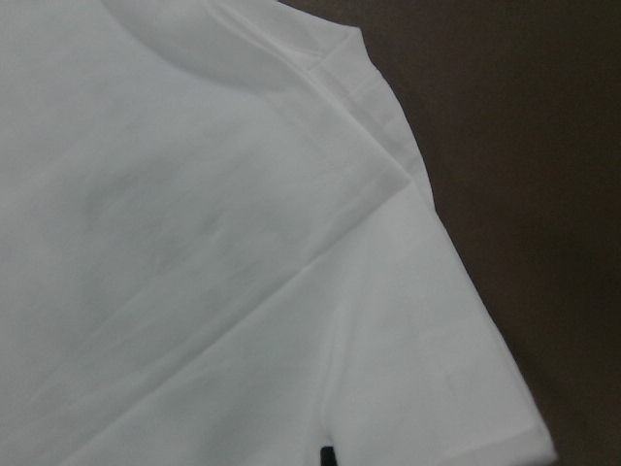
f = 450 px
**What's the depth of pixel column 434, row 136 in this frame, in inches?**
~8.1 inches

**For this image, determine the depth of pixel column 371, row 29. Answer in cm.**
~21.4 centimeters

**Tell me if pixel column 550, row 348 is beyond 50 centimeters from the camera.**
no

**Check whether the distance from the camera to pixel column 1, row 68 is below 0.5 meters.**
yes

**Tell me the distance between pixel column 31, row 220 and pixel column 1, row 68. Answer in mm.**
~86 millimeters

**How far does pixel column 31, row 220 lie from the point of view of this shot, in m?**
~0.229 meters

